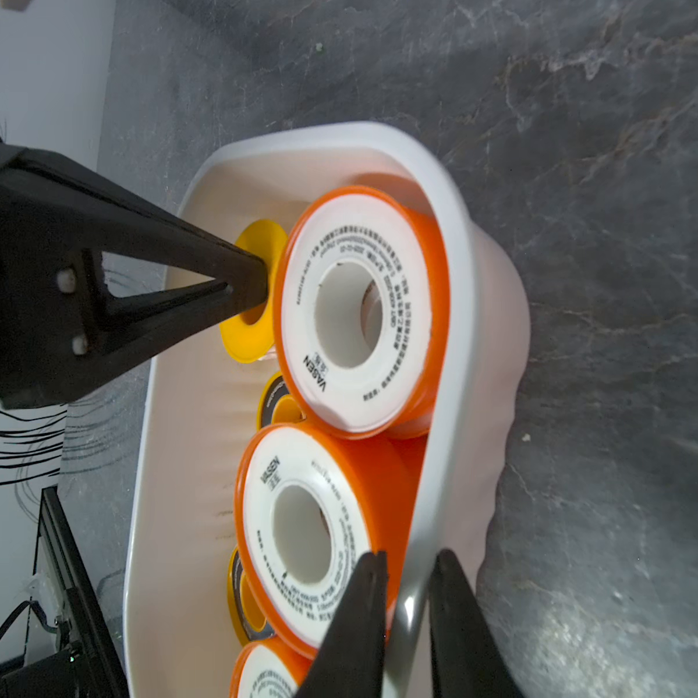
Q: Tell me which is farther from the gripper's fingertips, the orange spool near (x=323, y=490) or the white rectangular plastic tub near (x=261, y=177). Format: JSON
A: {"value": "white rectangular plastic tub"}
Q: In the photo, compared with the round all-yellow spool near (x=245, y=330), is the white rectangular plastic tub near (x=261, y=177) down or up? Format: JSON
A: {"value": "up"}
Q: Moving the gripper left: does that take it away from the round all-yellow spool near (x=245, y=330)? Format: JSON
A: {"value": false}
